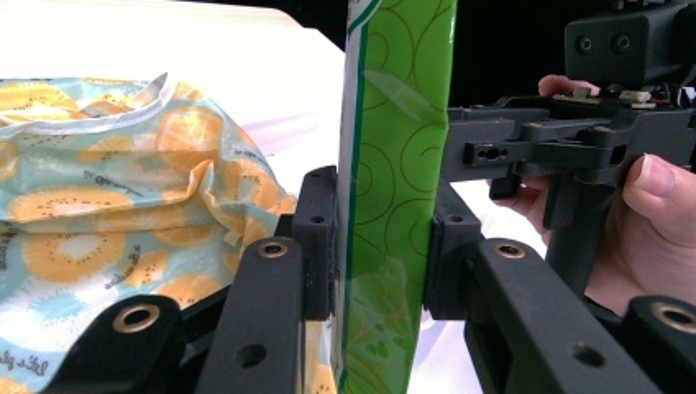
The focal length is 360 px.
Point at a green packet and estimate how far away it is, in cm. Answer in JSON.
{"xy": [399, 28], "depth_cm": 7.1}
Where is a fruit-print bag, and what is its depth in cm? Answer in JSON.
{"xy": [141, 191], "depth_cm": 20.4}
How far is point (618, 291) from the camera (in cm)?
19.3
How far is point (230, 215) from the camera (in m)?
0.207
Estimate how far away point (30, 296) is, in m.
0.178
